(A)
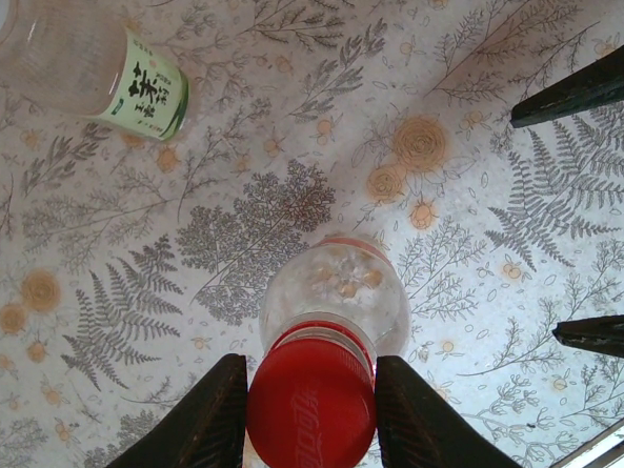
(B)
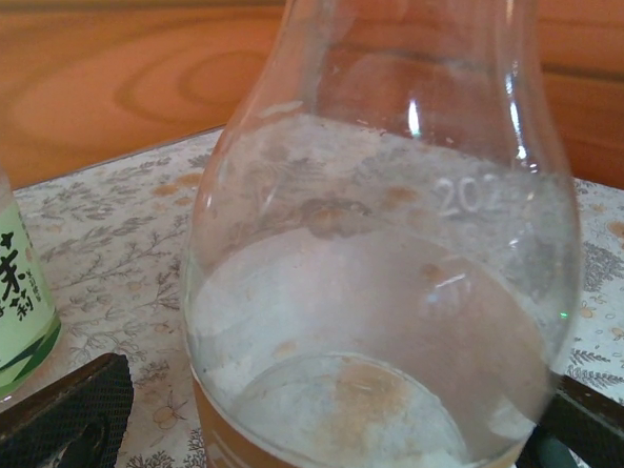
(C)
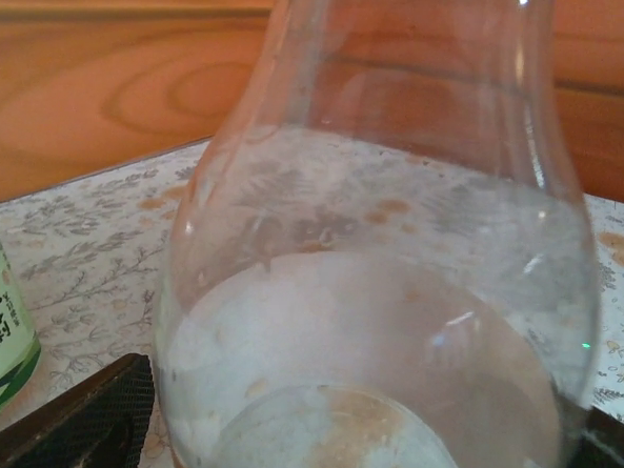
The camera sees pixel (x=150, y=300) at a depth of 0.316 m.
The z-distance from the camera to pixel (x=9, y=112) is 0.462 m.
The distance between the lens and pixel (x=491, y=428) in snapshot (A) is 0.330 m.
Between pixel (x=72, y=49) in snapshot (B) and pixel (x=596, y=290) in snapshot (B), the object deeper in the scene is pixel (x=72, y=49) in snapshot (B).
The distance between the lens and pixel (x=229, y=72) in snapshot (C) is 0.707 m.
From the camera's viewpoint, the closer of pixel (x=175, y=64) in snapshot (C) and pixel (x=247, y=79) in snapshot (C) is pixel (x=175, y=64) in snapshot (C).
